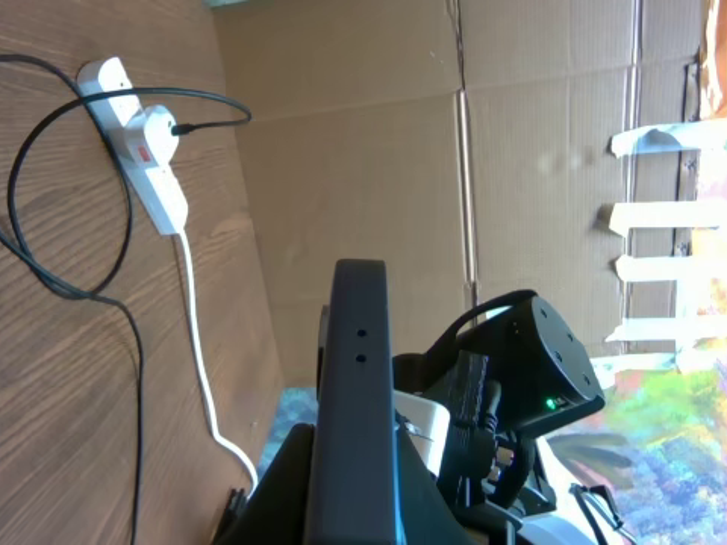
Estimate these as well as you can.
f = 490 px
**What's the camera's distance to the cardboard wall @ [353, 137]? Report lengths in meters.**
The distance between the lens and the cardboard wall @ [353, 137] is 0.967 meters.

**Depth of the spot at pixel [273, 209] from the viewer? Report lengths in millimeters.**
The distance between the lens and the spot at pixel [273, 209] is 1017 millimeters.

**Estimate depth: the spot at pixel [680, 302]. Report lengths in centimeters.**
The estimated depth of the spot at pixel [680, 302] from the camera is 107.7 centimeters.

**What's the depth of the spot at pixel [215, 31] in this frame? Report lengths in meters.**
The spot at pixel [215, 31] lies at roughly 0.907 meters from the camera.

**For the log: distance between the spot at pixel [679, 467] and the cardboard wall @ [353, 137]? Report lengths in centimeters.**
The actual distance between the spot at pixel [679, 467] and the cardboard wall @ [353, 137] is close to 108.6 centimeters.

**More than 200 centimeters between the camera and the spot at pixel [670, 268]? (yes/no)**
No

